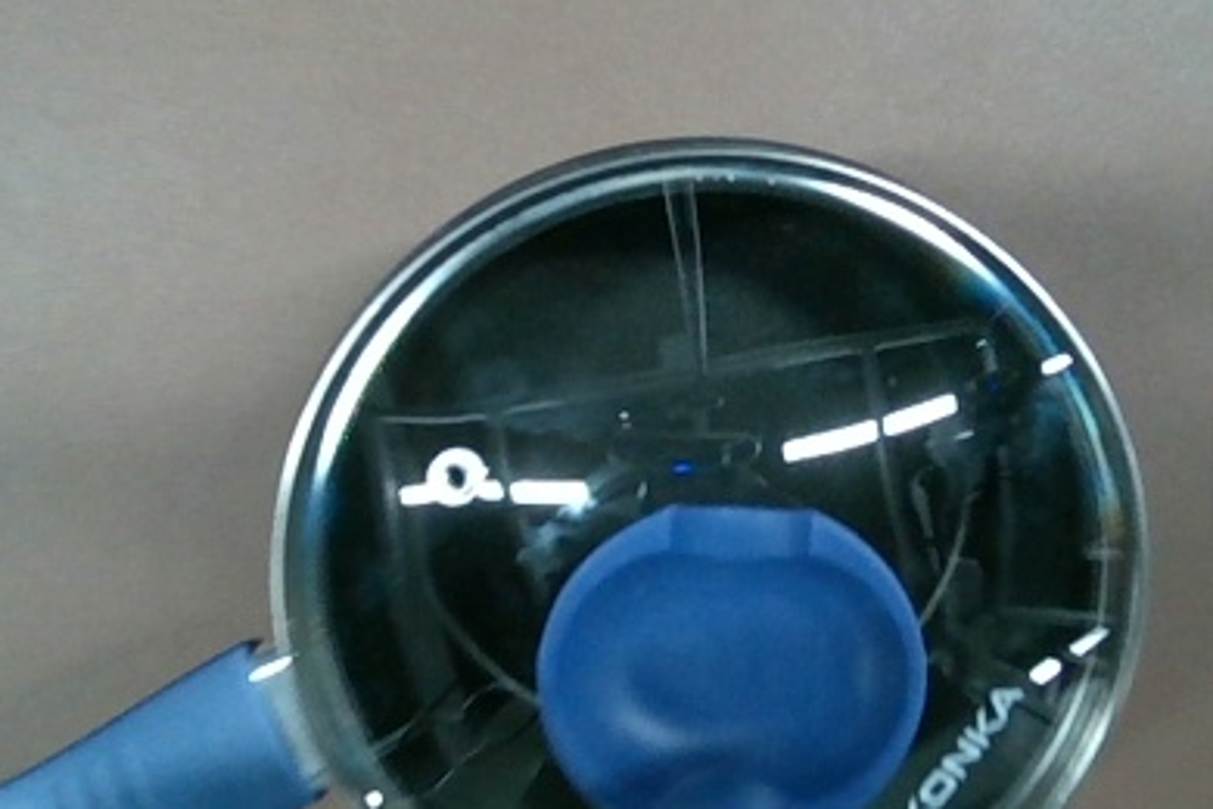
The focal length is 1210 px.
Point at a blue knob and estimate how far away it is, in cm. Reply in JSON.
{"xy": [729, 682], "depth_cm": 19.3}
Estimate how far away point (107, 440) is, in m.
0.317
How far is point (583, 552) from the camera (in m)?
0.237
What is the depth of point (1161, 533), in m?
0.326
